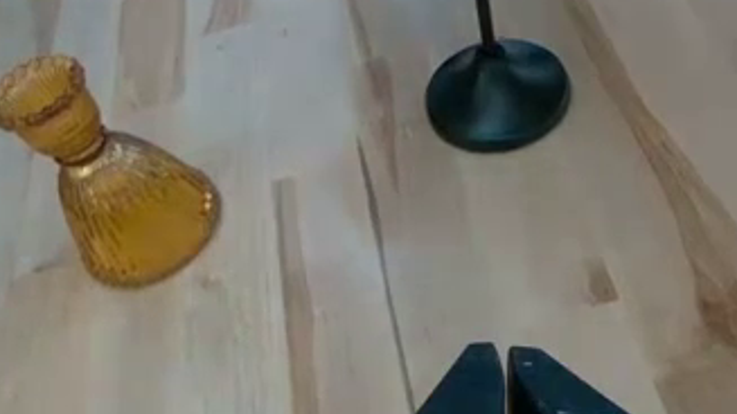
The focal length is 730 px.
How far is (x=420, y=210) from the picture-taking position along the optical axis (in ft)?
1.057

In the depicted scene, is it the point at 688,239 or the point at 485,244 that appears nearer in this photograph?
the point at 688,239

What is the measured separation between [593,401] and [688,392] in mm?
184

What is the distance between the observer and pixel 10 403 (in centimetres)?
31.9

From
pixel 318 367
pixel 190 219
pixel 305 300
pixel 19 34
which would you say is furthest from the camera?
pixel 19 34

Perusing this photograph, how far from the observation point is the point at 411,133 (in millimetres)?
352

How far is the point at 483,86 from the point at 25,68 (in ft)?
0.610

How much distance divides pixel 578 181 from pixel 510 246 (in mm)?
43

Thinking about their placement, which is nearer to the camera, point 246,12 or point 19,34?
point 246,12

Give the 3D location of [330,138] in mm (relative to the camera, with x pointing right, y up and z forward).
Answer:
(-17, 33, 366)

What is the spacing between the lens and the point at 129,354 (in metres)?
0.318

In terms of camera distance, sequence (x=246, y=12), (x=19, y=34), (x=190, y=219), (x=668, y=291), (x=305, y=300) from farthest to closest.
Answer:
(x=19, y=34) → (x=246, y=12) → (x=190, y=219) → (x=305, y=300) → (x=668, y=291)

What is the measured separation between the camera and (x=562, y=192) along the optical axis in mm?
307

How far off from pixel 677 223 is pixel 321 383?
154 mm

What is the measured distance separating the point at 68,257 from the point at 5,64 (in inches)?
7.12

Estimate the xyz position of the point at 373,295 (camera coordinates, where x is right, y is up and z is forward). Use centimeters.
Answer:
(0.2, -3.7, 30.1)

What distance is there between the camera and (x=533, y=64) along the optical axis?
337 mm

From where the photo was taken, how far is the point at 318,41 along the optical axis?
414mm

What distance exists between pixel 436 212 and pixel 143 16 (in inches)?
10.07

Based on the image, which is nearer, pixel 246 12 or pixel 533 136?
pixel 533 136

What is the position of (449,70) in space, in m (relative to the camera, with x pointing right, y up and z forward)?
(0.039, 0.064, 0.351)

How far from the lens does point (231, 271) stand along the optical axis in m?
0.331

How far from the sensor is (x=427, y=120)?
13.96 inches
